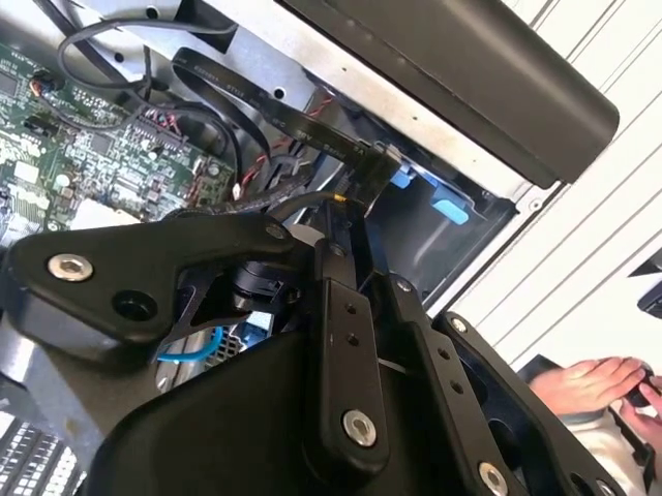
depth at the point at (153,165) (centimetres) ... 28.4
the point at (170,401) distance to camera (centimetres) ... 6.3
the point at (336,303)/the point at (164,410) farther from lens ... point at (336,303)
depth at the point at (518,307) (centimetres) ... 41.4
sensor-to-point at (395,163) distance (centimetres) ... 11.8
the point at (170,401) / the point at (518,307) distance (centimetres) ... 41.4
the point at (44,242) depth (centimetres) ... 7.1
